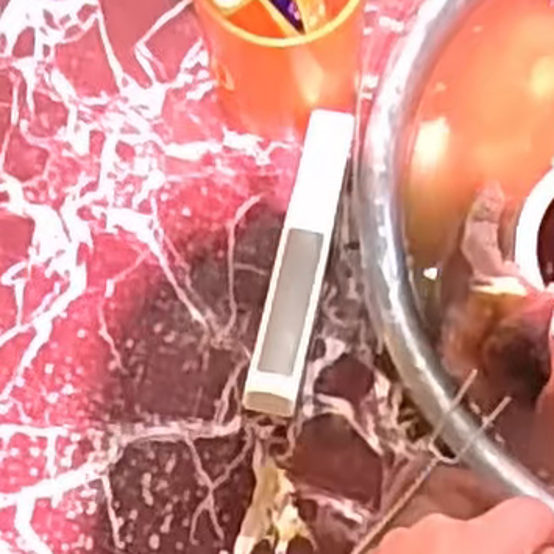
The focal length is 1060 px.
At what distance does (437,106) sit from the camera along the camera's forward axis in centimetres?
64.6

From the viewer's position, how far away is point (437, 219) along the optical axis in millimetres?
629

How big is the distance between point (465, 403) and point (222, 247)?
0.164 m

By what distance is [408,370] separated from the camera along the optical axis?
58.6 centimetres

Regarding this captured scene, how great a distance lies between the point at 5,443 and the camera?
1.926 feet

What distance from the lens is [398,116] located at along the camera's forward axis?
0.621 meters

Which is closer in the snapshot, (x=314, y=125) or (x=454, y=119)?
(x=314, y=125)

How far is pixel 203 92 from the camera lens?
0.643 meters

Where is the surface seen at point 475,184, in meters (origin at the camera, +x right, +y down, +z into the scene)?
(0.117, -0.054, 0.632)

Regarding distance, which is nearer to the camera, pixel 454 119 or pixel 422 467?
pixel 422 467

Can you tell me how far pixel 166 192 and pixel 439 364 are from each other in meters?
0.186

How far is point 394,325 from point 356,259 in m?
0.044

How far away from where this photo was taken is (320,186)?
57.1 cm

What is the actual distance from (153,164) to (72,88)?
70 mm

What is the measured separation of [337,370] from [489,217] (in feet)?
0.414

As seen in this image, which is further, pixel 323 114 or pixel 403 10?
pixel 403 10

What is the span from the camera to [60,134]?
63.6 centimetres

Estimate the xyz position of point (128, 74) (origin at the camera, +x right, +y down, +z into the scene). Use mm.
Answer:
(-88, -120, 647)

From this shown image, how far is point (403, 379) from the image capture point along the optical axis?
0.587 m

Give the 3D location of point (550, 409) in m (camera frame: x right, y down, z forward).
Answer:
(0.153, 0.074, 0.591)

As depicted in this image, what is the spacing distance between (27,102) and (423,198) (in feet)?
0.791
